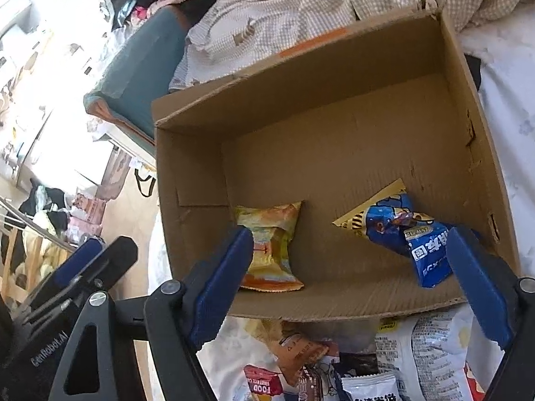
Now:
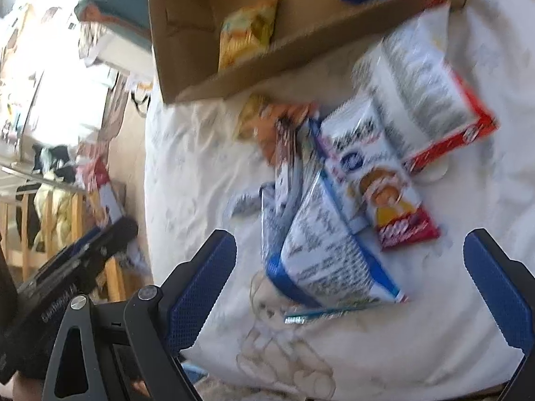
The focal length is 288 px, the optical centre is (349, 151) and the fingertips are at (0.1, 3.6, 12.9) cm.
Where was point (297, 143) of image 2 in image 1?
[320, 384]
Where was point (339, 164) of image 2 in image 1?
out of view
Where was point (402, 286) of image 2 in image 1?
out of view
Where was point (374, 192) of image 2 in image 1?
out of view
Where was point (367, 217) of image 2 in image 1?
out of view
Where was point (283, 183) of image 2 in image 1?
out of view
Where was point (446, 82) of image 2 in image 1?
[462, 389]
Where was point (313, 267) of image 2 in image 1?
out of view
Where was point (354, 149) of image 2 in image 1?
out of view
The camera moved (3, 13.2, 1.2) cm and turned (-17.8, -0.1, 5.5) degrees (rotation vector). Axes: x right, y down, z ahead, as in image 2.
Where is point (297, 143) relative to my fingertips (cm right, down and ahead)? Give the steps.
Same point in image 1: (320, 384)
Lens distortion: too large to triangulate
Estimated depth ≈ 19.9 cm
Right of the camera = (x - centre x) · depth / focal length = (297 - 349) · 19.9 / 288 = -3.6 cm
Down from the camera = (y - centre y) · depth / focal length = (143 - 151) · 19.9 / 288 = -0.6 cm
From the fingertips = (right, down, depth) - fingertips = (-3.6, -0.6, 19.9) - (0.1, 3.6, 12.9) = (-3.7, -4.2, 7.0) cm
Would the fingertips close on that exact spot? no
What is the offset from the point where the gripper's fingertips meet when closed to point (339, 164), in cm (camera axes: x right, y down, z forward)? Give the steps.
Same point in image 1: out of view, so can't triangulate
Estimated depth ≈ 19.0 cm
Right of the camera = (x - centre x) · depth / focal length = (339 - 349) · 19.0 / 288 = -0.7 cm
Down from the camera = (y - centre y) · depth / focal length = (164 - 151) · 19.0 / 288 = 0.9 cm
From the fingertips = (right, down, depth) - fingertips = (-0.7, 0.9, 19.0) - (0.1, 3.6, 12.9) = (-0.8, -2.7, 6.1) cm
Would the fingertips close on that exact spot? no
